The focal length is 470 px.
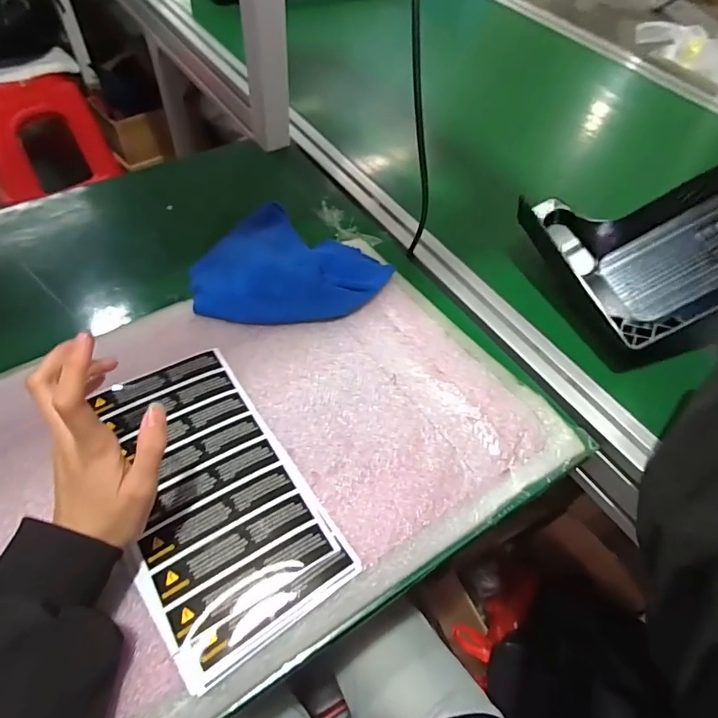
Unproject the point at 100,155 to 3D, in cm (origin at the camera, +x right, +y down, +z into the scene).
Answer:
(-81.1, -63.6, 148.7)

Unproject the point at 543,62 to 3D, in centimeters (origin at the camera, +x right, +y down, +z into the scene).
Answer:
(58.6, -94.4, 160.1)

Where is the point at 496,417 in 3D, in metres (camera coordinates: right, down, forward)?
(0.122, 0.052, 0.428)

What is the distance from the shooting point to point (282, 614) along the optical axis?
0.317 m

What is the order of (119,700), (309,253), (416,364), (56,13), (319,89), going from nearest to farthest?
(119,700) < (416,364) < (309,253) < (319,89) < (56,13)

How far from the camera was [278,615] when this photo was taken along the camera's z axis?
315 millimetres

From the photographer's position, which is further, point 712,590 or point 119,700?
point 712,590

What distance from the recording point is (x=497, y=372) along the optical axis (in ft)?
1.524

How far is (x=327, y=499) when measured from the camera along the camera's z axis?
372 millimetres

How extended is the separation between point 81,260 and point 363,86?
29.94 inches

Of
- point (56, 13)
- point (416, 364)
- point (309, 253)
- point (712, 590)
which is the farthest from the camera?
point (56, 13)

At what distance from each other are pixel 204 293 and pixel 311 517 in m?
0.256

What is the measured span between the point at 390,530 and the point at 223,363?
0.699 ft

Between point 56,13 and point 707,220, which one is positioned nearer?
point 707,220

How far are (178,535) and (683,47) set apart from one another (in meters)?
2.049

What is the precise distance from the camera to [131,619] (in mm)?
306

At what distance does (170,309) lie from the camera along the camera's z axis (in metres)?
0.466

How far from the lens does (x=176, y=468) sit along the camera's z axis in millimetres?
364

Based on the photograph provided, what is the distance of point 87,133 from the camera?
1.437 metres

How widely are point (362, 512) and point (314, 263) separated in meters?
0.264

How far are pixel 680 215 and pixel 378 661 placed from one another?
58.4 centimetres

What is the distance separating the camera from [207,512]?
34.8cm

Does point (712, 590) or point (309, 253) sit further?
point (309, 253)
